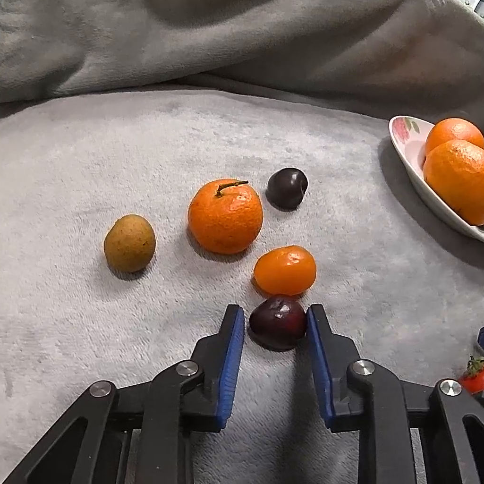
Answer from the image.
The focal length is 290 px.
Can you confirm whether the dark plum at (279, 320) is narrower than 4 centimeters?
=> yep
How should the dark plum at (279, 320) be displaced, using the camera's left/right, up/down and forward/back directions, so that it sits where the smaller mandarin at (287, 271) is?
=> right 0.3 centimeters / up 1.9 centimeters / forward 1.3 centimeters
